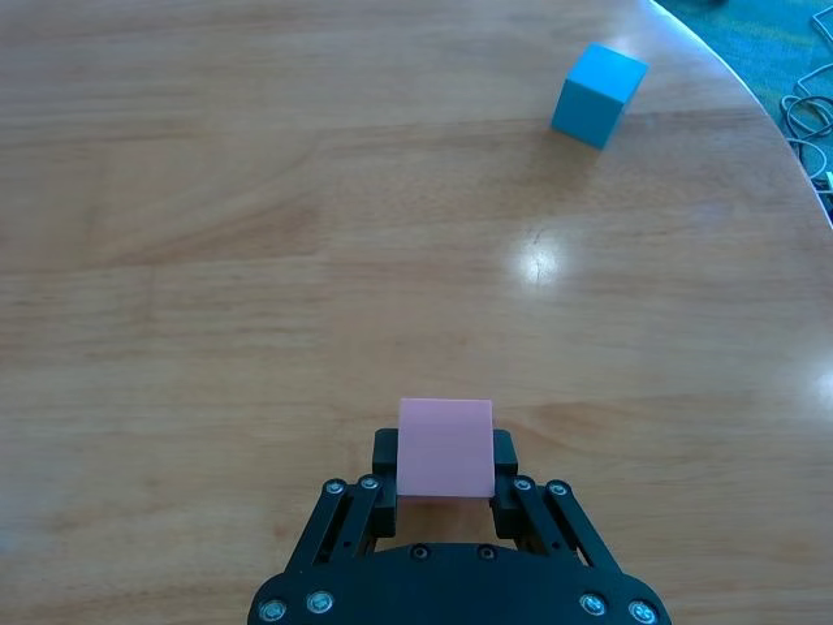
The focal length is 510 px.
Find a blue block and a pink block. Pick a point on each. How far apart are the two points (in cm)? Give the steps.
Blue block: pixel (600, 85), depth ≈ 23.4 cm
Pink block: pixel (447, 445), depth ≈ 15.8 cm
Offset in the image plane ≈ 16.6 cm
Depth offset = 23.4 − 15.8 = 7.6 cm
Distance = √(offset in the image plane² + depth offset²) = √(16.6² + 7.6²) = 18.3 cm
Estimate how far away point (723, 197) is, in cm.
24.5
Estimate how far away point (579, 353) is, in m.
0.212
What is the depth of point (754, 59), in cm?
135.2
